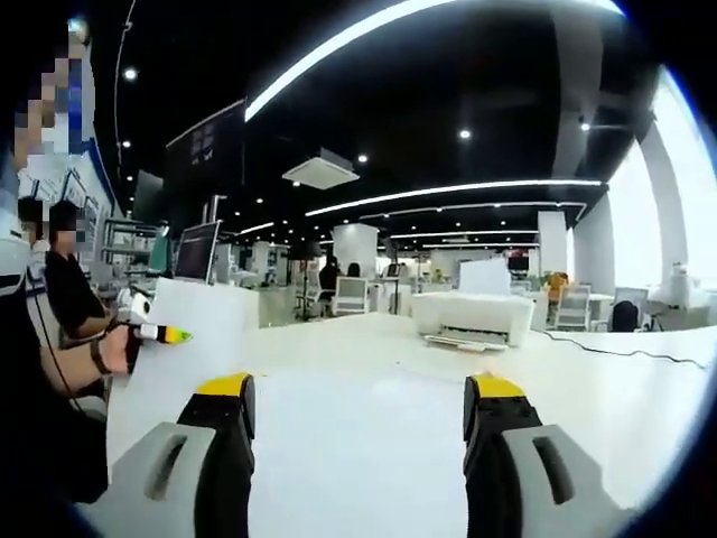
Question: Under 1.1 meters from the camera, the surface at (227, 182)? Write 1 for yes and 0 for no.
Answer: 1

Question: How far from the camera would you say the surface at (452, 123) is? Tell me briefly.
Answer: The camera is 2.43 meters from the surface at (452, 123).

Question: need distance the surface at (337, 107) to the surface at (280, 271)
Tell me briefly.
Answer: Estimated: 3.98 meters.

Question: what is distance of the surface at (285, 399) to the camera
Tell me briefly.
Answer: The surface at (285, 399) sits about 0.34 meters away.

